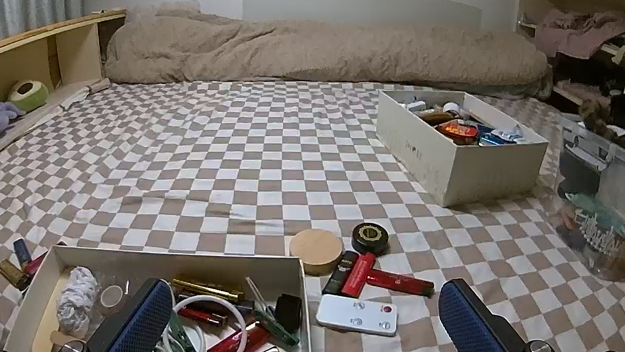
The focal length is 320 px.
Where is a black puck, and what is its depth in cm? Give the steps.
Pixel: (371, 238)
Edges: (352, 236), (388, 241)
Apparent span = √((388 − 352)² + (241 − 236)²) = 36 px
Real span ≈ 4.8 cm
Distance = focal length × real span ÷ apparent span = 320 × 4.8 ÷ 36 = 42.7 cm
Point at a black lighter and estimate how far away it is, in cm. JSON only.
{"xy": [339, 273], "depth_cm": 35.4}
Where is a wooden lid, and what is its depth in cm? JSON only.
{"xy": [316, 250], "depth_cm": 37.7}
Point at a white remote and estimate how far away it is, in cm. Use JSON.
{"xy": [357, 314], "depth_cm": 30.3}
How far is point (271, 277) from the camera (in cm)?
31.1
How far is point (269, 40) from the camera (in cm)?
110.0
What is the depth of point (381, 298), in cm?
33.0
